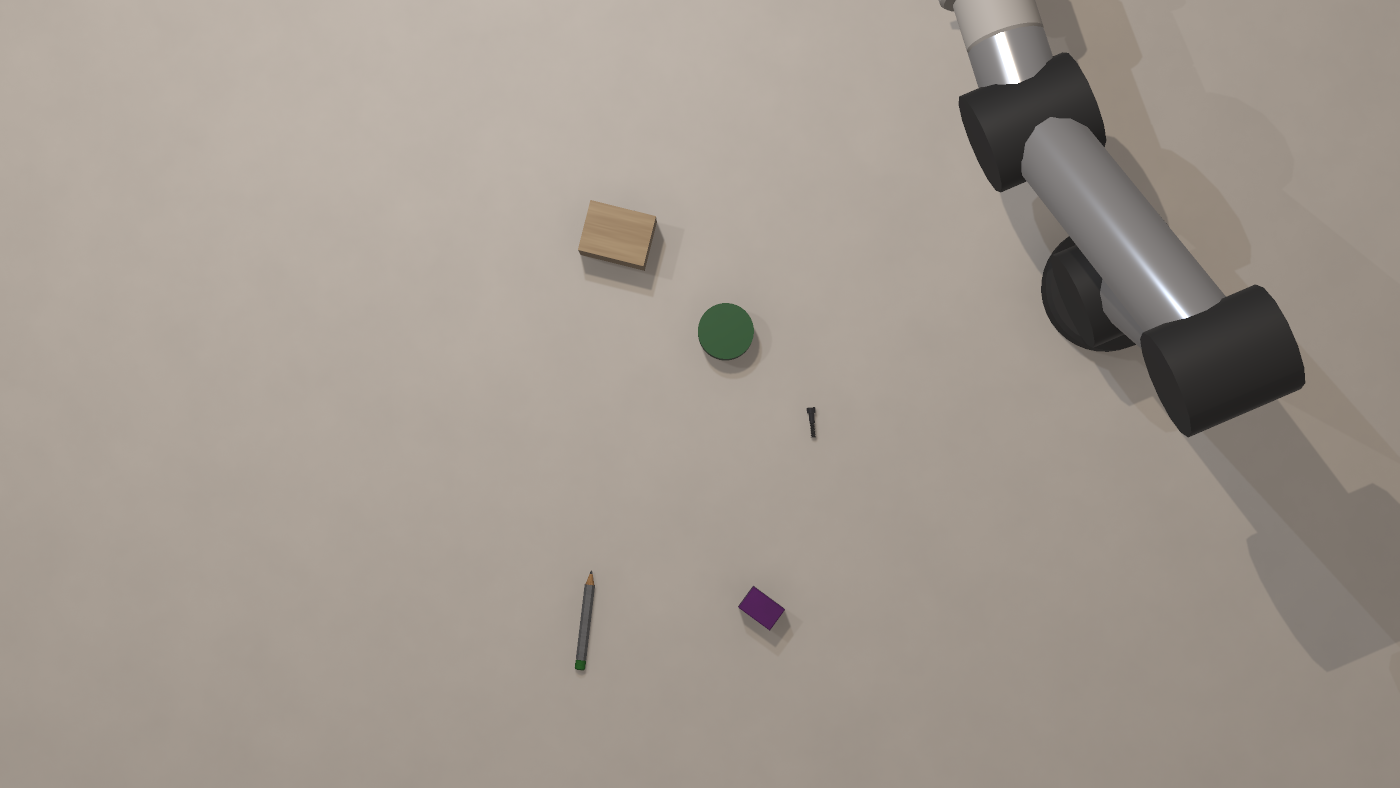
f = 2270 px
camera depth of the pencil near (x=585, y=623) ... 2.0 metres
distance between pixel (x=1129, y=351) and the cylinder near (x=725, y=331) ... 0.4 metres
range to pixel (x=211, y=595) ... 2.0 metres
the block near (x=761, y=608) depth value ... 2.0 metres
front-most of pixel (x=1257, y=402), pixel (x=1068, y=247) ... pixel (x=1257, y=402)
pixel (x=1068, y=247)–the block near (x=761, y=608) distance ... 0.4 metres
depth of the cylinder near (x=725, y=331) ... 2.0 metres
